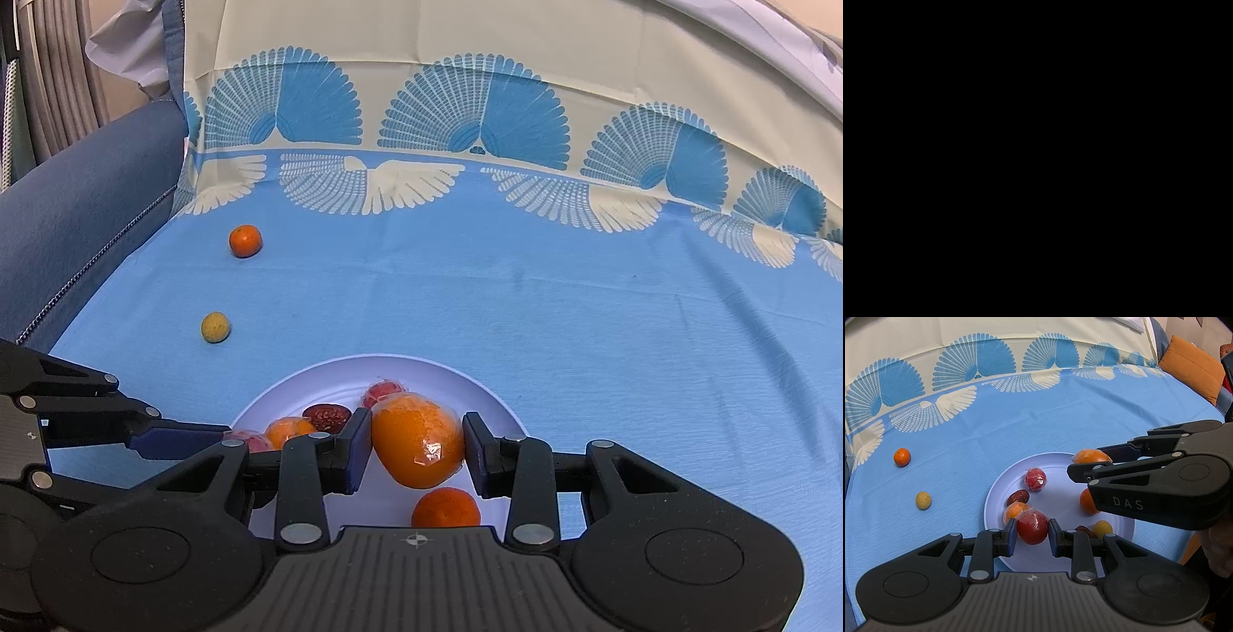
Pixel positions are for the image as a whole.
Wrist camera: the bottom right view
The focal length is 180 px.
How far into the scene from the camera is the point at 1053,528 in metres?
0.119

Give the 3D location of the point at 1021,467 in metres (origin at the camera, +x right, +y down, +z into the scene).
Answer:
(-0.019, -0.018, 0.274)

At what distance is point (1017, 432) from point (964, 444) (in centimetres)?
11.0

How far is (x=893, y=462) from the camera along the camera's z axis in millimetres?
305

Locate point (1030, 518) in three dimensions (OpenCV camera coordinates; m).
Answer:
(-0.003, 0.030, 0.135)

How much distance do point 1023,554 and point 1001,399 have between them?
39.3 centimetres

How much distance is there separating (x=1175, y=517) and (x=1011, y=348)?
2.051 feet

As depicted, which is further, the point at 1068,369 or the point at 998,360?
the point at 1068,369

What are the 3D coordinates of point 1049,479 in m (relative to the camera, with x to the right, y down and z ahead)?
(0.024, -0.001, 0.280)

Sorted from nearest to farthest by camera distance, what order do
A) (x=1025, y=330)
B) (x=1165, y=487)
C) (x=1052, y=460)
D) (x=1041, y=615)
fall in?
(x=1041, y=615) < (x=1165, y=487) < (x=1052, y=460) < (x=1025, y=330)

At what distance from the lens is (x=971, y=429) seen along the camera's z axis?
36.5 centimetres

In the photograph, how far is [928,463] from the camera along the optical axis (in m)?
0.305

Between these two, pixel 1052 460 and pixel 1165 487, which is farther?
pixel 1052 460

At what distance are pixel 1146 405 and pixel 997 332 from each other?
1.720 ft

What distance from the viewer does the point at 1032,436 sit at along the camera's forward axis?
13.82 inches

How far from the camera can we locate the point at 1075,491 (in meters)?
0.266

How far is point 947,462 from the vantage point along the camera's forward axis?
30.8 cm

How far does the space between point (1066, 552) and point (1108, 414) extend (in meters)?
0.415

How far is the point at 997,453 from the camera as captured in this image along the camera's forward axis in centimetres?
32.2

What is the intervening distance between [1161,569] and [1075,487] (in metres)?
0.219

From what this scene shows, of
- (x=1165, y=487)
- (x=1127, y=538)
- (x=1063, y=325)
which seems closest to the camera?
(x=1165, y=487)

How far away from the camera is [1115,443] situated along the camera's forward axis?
346 mm
